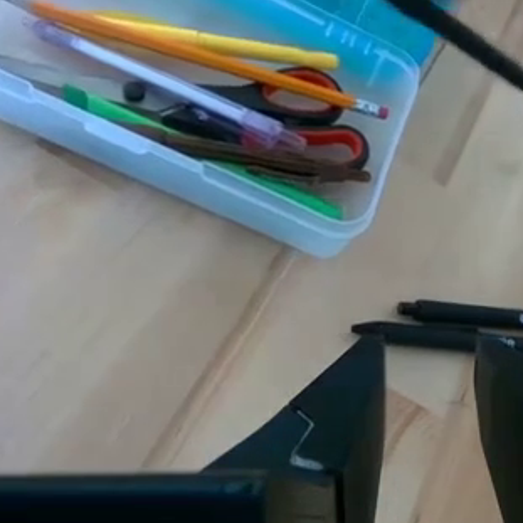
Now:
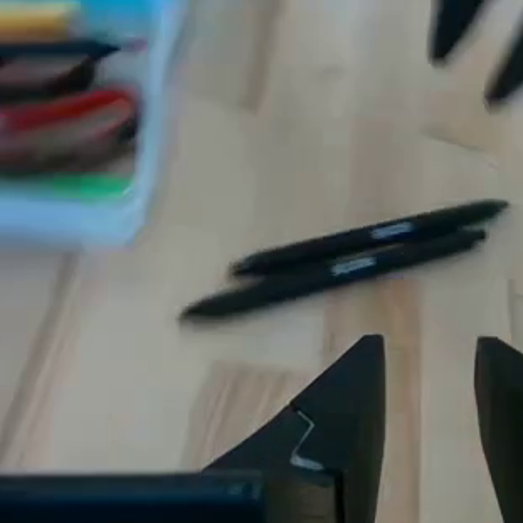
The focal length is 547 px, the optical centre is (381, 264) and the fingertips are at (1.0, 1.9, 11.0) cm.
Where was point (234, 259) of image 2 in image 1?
[404, 300]
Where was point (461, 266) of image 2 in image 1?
out of view
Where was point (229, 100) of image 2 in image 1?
[427, 171]
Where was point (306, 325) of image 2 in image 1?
[447, 376]
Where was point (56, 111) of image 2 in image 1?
[305, 136]
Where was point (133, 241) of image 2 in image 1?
[335, 259]
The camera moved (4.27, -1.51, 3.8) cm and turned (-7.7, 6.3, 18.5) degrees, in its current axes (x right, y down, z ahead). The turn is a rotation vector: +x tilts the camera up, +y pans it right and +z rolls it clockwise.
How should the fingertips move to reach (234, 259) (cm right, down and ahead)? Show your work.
Same point in image 1: (404, 300)
Lens distortion: small
Without the rotation = (404, 300) rotated by (7.7, -6.3, -18.5) degrees = (343, 228)
Parallax in x = 343 - 234 = 109 px
Pixels from centre = 343 - 381 = -38 px
Depth = (focal length * move right - pixels from centre * move ahead) / parallax = (547 * 4.27 - (-38) * 3.8) / 109 = (2335.69 - (-144.4)) / 109 = 2480.09 / 109 = 22.8 cm
Right of the camera = (x - centre x) * depth / focal length = (234 - 381) * 22.8 / 547 = -6.1 cm
Down from the camera = (y - centre y) * depth / focal length = (259 - 264) * 22.8 / 547 = -0.2 cm
From the fingertips = (right, down, depth) - fingertips = (-6.1, -0.2, 22.8) - (1.0, 1.9, 11.0) = (-7.1, -2.1, 11.8) cm
Would the fingertips close on that exact spot? no
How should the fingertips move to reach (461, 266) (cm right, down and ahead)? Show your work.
Same point in image 1: out of view, so can't triangulate
Depth ~ 26.0 cm
Right of the camera = (x - centre x) * depth / focal length = (461 - 381) * 26.0 / 547 = 3.8 cm
Down from the camera = (y - centre y) * depth / focal length = (266 - 264) * 26.0 / 547 = 0.1 cm
From the fingertips = (right, down, depth) - fingertips = (3.8, 0.1, 26.0) - (1.0, 1.9, 11.0) = (2.8, -1.8, 15.0) cm
Would the fingertips close on that exact spot? no
